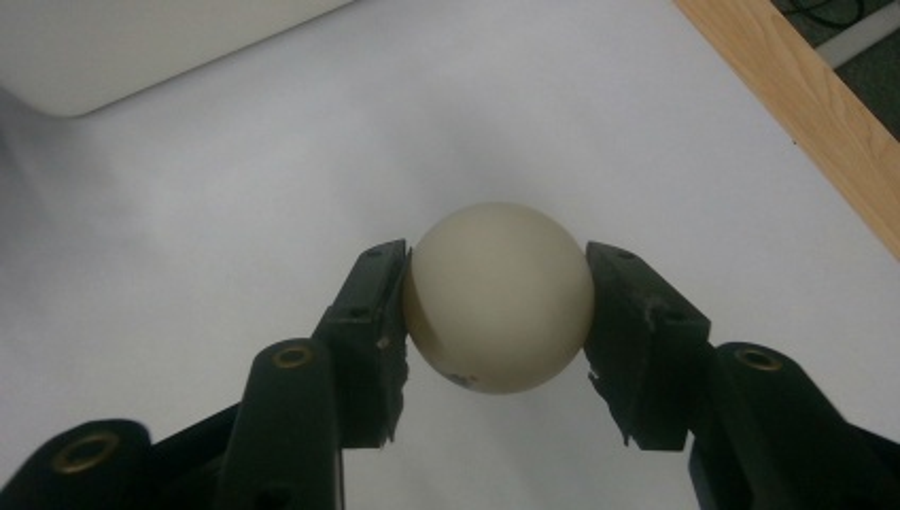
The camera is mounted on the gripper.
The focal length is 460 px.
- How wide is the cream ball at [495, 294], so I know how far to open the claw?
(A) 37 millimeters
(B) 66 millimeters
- A
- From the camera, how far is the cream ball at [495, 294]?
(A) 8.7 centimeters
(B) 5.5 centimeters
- A
